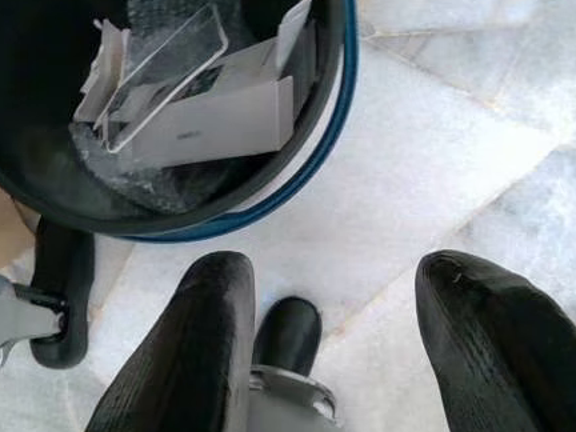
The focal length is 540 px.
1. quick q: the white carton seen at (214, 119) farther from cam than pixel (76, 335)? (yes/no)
no
